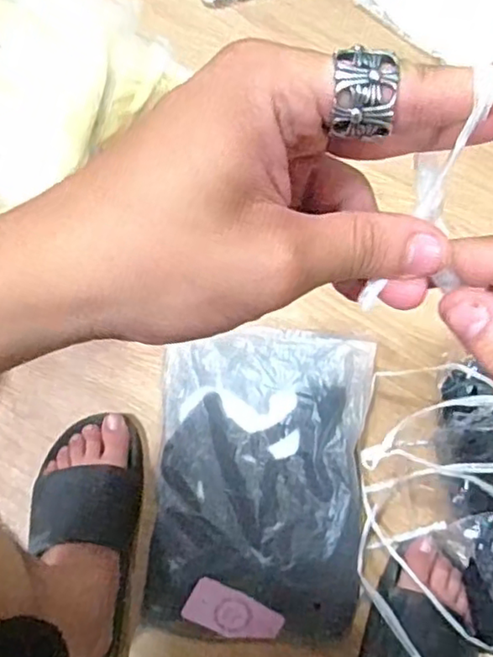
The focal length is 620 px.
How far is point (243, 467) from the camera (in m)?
0.634
